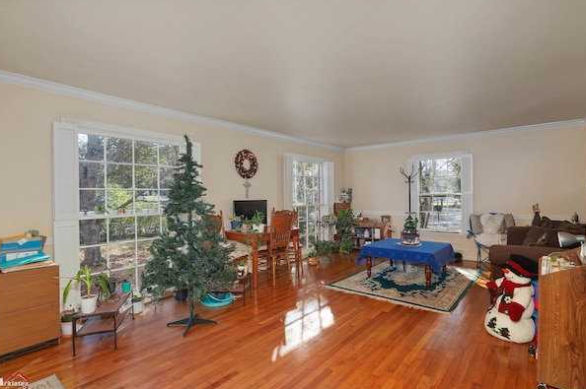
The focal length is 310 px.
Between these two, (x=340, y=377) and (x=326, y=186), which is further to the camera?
(x=326, y=186)

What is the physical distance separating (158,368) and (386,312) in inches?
93.1

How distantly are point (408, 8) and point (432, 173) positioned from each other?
517 cm

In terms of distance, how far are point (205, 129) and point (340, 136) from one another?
271cm

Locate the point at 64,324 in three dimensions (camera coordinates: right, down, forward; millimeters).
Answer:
(-2241, 1279, 2983)

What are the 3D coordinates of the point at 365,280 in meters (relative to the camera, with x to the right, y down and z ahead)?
(1.10, 1.30, 4.63)

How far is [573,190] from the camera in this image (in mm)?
5068

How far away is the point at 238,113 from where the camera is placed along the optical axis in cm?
438

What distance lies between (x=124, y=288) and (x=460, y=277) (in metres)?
4.73

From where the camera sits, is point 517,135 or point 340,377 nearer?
point 340,377

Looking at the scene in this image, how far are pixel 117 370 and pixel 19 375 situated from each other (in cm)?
74

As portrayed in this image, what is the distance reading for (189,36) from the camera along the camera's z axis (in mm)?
2281

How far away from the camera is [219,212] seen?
187 inches

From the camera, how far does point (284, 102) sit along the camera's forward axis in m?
3.89

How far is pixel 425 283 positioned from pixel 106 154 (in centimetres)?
451

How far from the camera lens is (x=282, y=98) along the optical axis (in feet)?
12.3

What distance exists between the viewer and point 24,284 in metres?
2.65

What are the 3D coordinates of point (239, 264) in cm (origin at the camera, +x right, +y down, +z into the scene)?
(-76, 99, 432)

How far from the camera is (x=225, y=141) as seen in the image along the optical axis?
194 inches

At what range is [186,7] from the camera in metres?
1.93

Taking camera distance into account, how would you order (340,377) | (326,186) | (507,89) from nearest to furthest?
(340,377)
(507,89)
(326,186)

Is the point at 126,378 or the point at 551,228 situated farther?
the point at 551,228

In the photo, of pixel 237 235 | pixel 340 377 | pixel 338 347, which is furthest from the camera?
pixel 237 235
